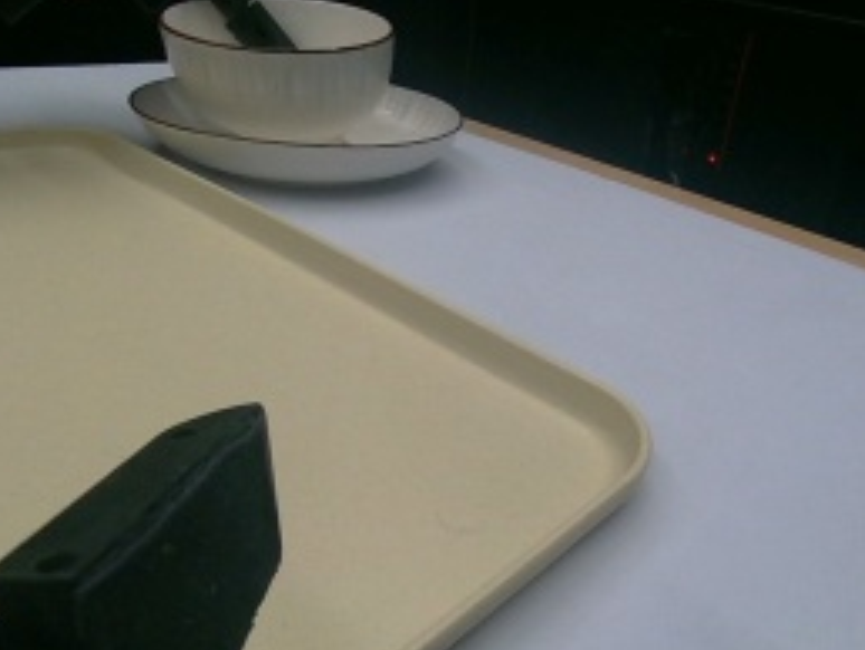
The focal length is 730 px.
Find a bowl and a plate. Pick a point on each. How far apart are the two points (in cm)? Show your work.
Bowl: at (293, 95), depth ≈ 37.2 cm
Plate: at (347, 162), depth ≈ 35.6 cm
Difference in the image plane ≈ 5.1 cm
Depth difference = 37.2 − 35.6 = 1.6 cm
Distance = √(difference in the image plane² + depth difference²) = √(5.1² + 1.6²) = 5.3 cm
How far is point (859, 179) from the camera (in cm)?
153.2
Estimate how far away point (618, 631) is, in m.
0.16
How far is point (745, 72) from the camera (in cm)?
153.0
